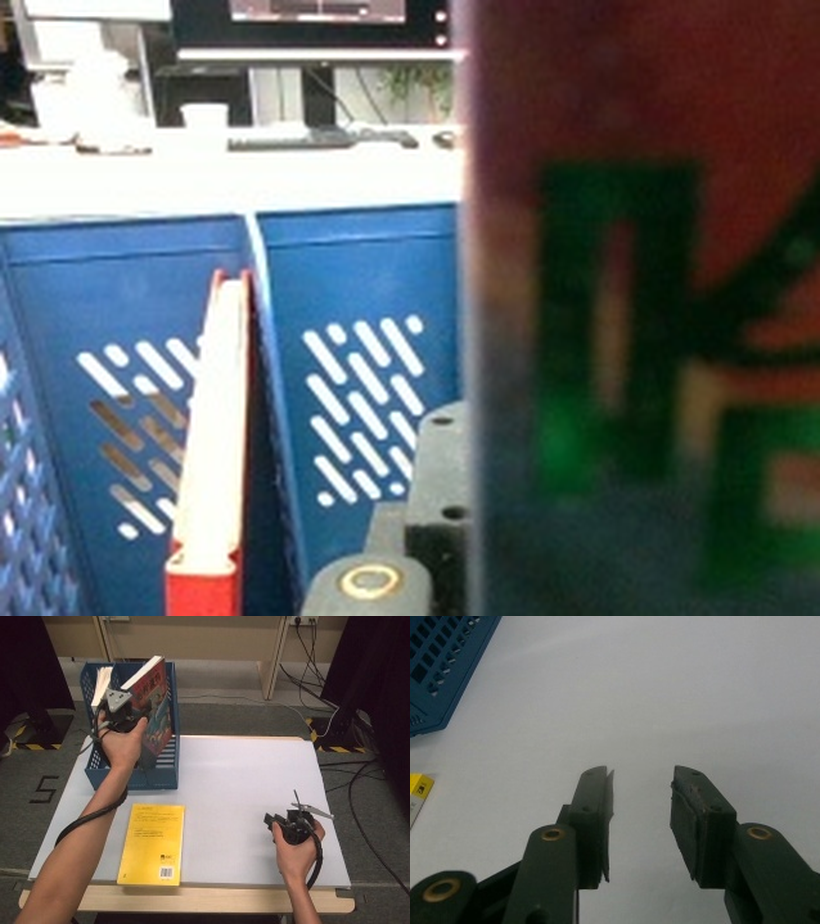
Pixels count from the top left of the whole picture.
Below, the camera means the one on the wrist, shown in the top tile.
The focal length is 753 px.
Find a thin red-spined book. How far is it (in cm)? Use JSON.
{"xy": [208, 513], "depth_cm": 14.0}
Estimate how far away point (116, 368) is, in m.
0.281
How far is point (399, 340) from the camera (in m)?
0.313
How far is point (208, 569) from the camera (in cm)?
12.5
